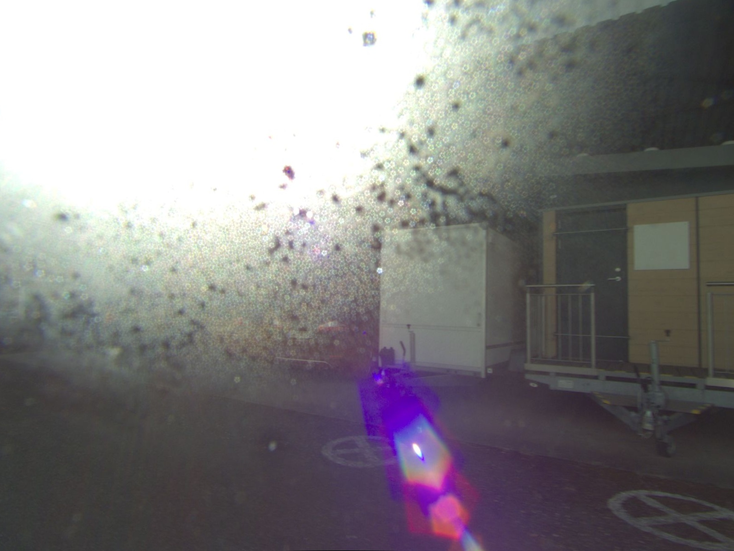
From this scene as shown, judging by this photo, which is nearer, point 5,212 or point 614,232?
point 614,232

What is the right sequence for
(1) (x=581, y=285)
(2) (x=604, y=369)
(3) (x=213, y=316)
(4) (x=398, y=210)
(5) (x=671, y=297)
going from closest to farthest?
(2) (x=604, y=369)
(5) (x=671, y=297)
(1) (x=581, y=285)
(3) (x=213, y=316)
(4) (x=398, y=210)

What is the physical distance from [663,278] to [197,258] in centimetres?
2277

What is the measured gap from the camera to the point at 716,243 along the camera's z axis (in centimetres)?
552

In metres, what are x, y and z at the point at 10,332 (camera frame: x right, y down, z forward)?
(-9.29, 1.43, 11.16)

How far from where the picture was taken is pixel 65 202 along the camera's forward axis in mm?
17820

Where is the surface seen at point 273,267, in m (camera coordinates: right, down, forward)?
(-5.34, -0.42, 25.15)

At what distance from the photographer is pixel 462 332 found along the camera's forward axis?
5.98m

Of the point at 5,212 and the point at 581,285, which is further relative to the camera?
the point at 5,212

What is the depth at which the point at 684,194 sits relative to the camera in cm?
570

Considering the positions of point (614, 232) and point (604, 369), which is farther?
point (614, 232)

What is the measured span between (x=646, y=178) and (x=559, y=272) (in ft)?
4.88

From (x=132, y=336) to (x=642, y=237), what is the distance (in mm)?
10416

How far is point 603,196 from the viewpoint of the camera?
6126 millimetres

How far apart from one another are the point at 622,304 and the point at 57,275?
17.6 m

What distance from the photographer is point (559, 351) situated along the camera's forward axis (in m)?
6.26

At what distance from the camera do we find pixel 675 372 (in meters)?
5.36

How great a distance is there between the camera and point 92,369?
28.4 ft

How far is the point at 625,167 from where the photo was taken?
225 inches

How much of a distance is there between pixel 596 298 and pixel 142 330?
10225 mm

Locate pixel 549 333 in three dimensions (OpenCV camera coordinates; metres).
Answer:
(2.48, 0.76, 6.33)

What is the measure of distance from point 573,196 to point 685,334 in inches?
83.0

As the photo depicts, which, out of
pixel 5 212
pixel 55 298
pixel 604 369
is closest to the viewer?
pixel 604 369
